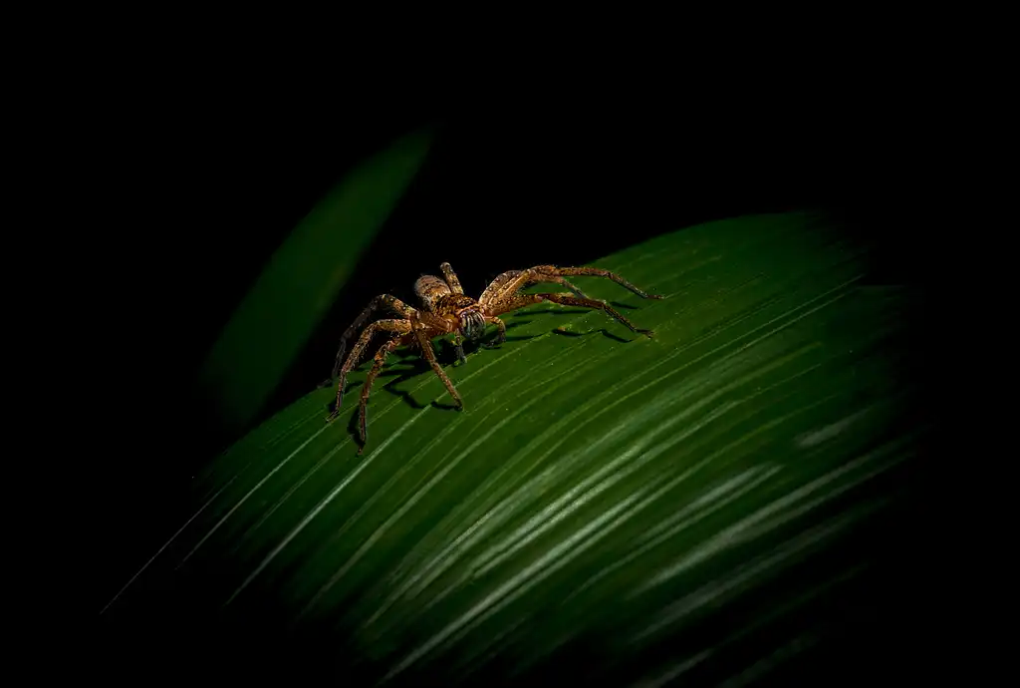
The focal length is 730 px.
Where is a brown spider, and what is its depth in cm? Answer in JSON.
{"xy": [458, 320], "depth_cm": 13.6}
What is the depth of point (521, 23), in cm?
17.4
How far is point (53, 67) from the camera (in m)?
0.189
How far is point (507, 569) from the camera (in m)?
0.074
